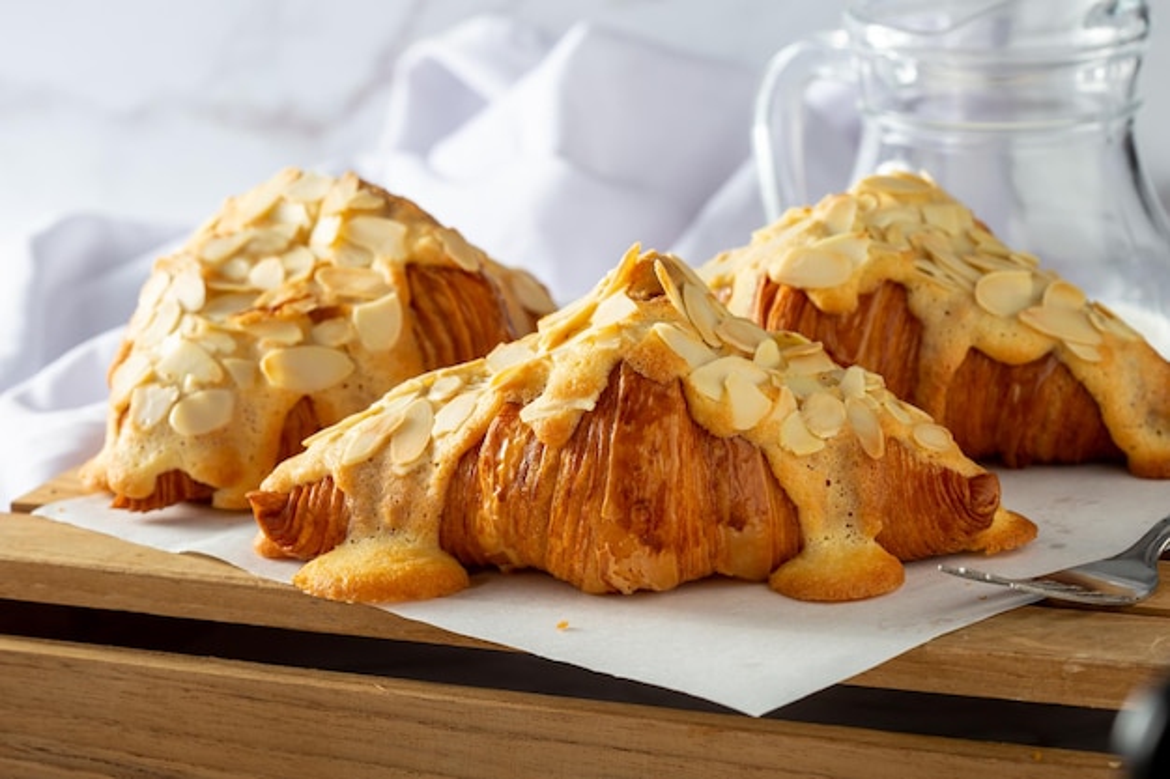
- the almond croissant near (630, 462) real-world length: 6 in
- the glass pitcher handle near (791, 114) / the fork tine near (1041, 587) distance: 12 in
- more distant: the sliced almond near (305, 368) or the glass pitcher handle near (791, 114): the glass pitcher handle
